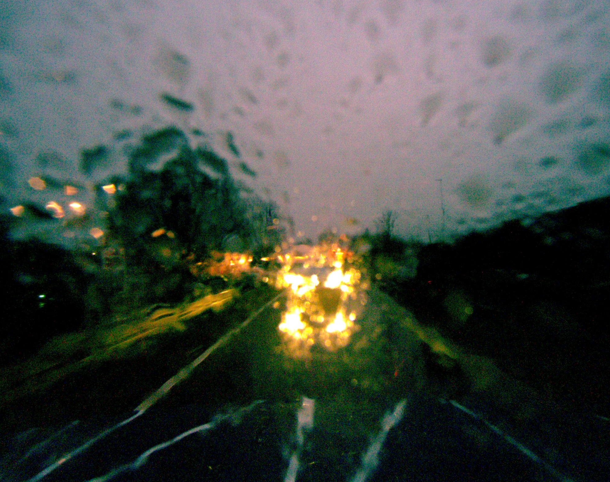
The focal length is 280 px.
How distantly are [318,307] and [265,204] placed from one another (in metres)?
15.4

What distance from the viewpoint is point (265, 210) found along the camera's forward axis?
2490 centimetres

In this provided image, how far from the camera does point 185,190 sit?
1005cm

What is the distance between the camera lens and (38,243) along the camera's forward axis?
3678 millimetres

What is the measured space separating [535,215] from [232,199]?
51.5 ft

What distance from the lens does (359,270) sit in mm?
55850

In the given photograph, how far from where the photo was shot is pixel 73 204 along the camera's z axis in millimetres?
19678

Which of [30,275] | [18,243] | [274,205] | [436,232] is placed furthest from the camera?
[436,232]

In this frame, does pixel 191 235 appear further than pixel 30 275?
Yes

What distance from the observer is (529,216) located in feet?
50.5

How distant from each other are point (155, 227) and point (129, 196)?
4.02 feet

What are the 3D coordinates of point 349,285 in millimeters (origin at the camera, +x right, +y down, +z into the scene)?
(9217, 9104, 56676)

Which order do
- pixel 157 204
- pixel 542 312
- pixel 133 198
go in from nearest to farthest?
pixel 133 198, pixel 157 204, pixel 542 312

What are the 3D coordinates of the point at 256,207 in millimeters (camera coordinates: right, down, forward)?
(-4045, -2739, 23913)

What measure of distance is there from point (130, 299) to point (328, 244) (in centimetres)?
2908

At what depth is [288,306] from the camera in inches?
370

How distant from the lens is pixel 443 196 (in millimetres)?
24850

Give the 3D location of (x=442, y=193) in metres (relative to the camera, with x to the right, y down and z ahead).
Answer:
(12.23, -4.11, 24.91)

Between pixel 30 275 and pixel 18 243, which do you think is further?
pixel 30 275

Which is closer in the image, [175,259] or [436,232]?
[175,259]

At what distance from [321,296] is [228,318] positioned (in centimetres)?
321

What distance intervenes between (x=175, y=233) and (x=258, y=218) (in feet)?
37.5

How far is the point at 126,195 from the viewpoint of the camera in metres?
9.48
